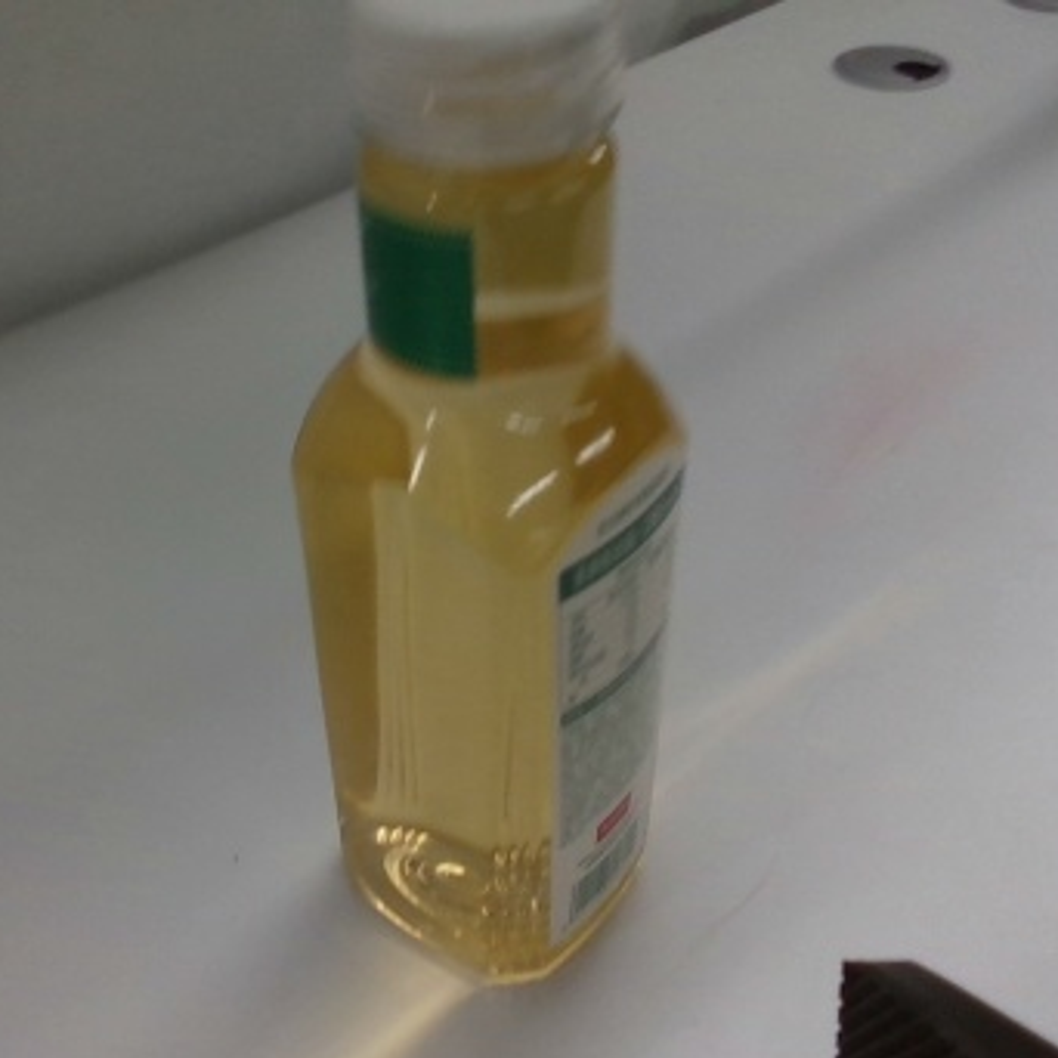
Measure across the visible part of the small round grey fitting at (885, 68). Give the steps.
Real size: about 4.7 cm
Opposite edges: (836, 68), (948, 68)
Size in pixels = 948 - 836 = 112 px
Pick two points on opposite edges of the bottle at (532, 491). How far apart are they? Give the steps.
Real size: about 6.3 cm
Opposite edges: (298, 491), (679, 491)
Size in pixels = 679 - 298 = 381 px
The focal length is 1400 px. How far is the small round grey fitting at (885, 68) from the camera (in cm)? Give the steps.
Distance = focal length * real size / size in pixels = 1400 * 4.7 / 112 = 58.8 cm
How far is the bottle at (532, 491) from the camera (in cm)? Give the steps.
Distance = focal length * real size / size in pixels = 1400 * 6.3 / 381 = 23.1 cm
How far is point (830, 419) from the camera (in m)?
0.422
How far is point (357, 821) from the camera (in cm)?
28.9
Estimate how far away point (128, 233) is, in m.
0.521
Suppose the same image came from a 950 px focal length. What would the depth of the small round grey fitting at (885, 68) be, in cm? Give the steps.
Distance = focal length * real size / size in pixels = 950 * 4.7 / 112 = 39.9 cm
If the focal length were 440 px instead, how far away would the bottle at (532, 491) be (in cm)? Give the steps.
Distance = focal length * real size / size in pixels = 440 * 6.3 / 381 = 7.3 cm
